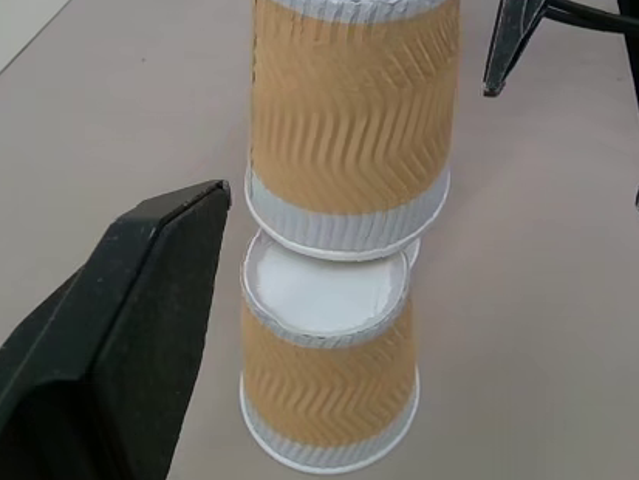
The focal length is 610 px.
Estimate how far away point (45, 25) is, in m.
0.393
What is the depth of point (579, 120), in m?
0.355
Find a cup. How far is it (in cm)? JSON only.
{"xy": [356, 53], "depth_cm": 13.2}
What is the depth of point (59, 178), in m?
0.304
